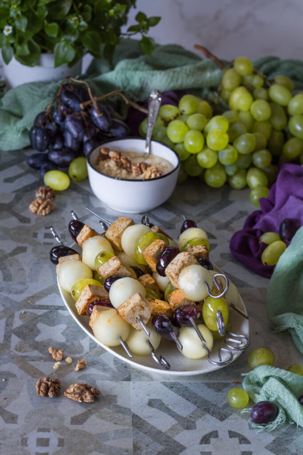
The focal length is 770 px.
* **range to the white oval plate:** 86.8cm
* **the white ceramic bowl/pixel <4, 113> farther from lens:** pixel <4, 113>
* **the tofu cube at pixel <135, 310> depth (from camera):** 82.6cm
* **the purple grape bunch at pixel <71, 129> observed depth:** 116.4cm
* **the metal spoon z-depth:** 115.6cm
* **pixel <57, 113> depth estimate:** 118.3cm
